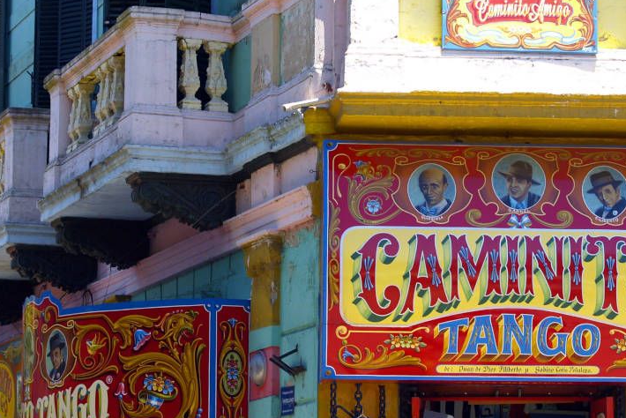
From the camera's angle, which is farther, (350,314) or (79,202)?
(79,202)

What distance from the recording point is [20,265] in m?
14.9

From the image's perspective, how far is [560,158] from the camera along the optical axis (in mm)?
11105

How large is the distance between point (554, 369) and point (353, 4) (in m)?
2.75

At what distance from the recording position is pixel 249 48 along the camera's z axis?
12.6 m

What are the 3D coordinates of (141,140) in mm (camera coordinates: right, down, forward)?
(-1274, -507, 12319)

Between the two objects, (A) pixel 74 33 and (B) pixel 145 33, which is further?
(A) pixel 74 33

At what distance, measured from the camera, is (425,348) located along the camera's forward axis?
10876 mm

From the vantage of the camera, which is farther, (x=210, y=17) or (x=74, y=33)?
(x=74, y=33)

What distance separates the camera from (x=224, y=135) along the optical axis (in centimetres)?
1258

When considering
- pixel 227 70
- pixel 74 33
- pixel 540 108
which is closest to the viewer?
pixel 540 108

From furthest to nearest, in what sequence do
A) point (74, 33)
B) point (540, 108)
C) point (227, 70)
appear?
point (74, 33) → point (227, 70) → point (540, 108)

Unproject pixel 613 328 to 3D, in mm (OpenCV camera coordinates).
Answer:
(1965, 782, 10868)

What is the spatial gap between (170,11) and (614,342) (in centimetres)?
416

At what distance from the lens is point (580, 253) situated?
10.9 metres

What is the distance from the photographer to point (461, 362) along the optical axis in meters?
10.9

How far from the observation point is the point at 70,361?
497 inches

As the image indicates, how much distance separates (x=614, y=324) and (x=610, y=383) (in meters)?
0.40

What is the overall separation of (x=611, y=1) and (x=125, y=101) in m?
3.72

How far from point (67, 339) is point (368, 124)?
3.18 metres

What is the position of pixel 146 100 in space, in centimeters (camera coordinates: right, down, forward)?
(-124, -81, 1243)

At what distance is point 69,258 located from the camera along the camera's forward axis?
15.3m

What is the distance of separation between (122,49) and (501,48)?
128 inches
